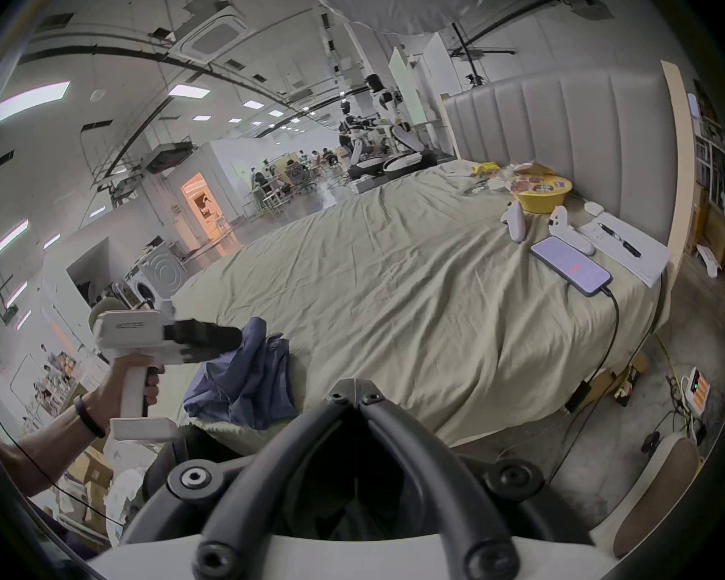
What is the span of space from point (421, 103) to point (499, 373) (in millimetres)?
4055

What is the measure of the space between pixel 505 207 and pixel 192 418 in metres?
0.875

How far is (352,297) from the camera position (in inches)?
18.41

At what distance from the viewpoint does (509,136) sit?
58.5 cm

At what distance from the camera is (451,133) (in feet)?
3.266

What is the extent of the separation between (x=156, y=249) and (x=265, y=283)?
8.879 feet

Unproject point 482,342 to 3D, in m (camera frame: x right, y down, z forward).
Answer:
(0.160, 0.070, 0.279)

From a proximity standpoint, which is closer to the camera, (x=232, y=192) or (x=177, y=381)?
(x=177, y=381)

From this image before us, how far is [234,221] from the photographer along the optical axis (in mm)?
6455

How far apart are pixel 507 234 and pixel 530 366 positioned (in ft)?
1.039

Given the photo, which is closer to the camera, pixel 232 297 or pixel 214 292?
pixel 232 297

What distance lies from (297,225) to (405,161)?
7.013ft

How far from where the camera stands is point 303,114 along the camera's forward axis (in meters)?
5.610

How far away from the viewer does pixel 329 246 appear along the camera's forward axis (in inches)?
28.43

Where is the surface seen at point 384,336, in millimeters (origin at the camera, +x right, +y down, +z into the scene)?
(35, 72, 355)

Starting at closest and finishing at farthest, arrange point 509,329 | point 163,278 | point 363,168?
point 509,329 → point 163,278 → point 363,168

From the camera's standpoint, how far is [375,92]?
221.2 cm

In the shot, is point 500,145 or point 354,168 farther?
point 354,168

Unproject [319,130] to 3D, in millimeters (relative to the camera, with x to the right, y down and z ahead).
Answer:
(-1329, -4979, 6043)

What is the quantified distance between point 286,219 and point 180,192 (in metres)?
5.110

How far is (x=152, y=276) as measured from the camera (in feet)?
6.580

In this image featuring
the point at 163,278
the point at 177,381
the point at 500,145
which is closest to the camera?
the point at 177,381

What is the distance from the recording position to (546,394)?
0.664 feet
